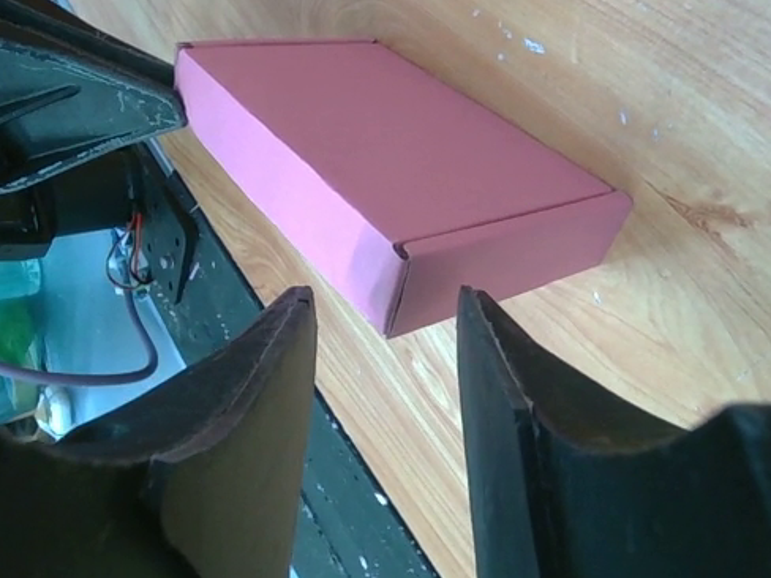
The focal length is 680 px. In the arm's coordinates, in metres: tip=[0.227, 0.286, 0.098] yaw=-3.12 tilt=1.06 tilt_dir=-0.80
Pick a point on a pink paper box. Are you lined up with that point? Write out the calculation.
Pink paper box: at (417, 196)
Spot straight below the gripper: (377, 297)
Error right in the image ≈ -0.007 m, after correcting for the viewing angle (in raw pixels, the point is right of the landing spot)
Error up in the image ≈ 0.020 m
Image right, in the arm's axes = (cos(yaw), sin(yaw)) = (cos(-3.12), sin(-3.12)) = (-1.000, -0.022)
Image up, in the arm's axes = (-sin(yaw), cos(yaw)) = (0.022, -1.000)
Move = error right · image right + error up · image up = -0.007 · (-1.000, -0.022) + 0.020 · (0.022, -1.000) = (0.007, -0.020) m
New position = tip + move = (0.227, 0.286) + (0.007, -0.020) = (0.234, 0.266) m
Length of the move = √(0.007² + (-0.020)²) = 0.021 m
Lined up (within 0.02 m)? 0.021 ≥ 0.02, so no
